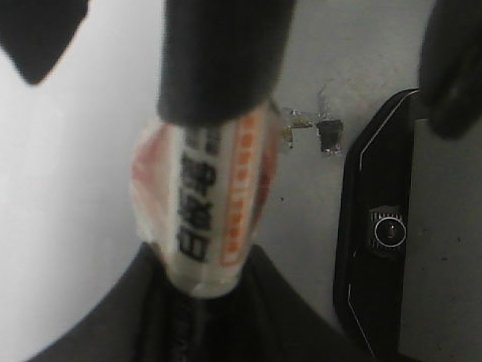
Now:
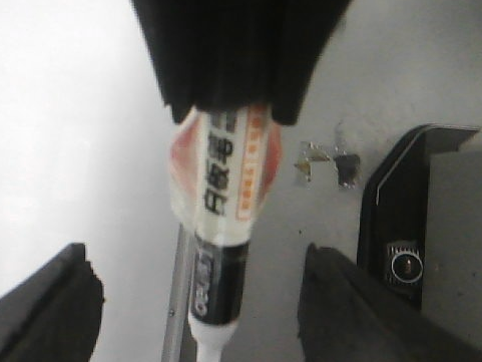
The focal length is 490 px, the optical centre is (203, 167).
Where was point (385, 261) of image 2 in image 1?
[368, 226]
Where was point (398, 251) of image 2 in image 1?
[381, 216]
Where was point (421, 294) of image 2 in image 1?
[404, 258]
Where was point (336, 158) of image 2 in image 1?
[318, 124]
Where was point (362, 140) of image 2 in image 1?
[345, 106]
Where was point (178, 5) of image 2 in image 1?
moved
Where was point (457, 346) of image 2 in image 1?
on the gripper
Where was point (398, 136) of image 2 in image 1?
[381, 102]
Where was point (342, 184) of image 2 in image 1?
[324, 150]
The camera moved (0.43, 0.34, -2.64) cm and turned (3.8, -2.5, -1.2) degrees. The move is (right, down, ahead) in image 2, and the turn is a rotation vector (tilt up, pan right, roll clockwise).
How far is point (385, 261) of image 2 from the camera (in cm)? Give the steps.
In image 1: (368, 226)
Lens distortion: small
Corrected for the turn = (368, 226) rotated by (-3.8, 2.5, 1.2) degrees = (392, 264)
Disparity in x = 392 - 385 = 7 px, too small to triangulate
Estimated depth: about 86.9 cm
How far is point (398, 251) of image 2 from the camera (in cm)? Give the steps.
In image 1: (381, 216)
Lens distortion: small
Corrected for the turn = (381, 216) rotated by (-3.8, 2.5, 1.2) degrees = (406, 254)
Disparity in x = 406 - 398 = 8 px, too small to triangulate
Estimated depth: about 84.8 cm
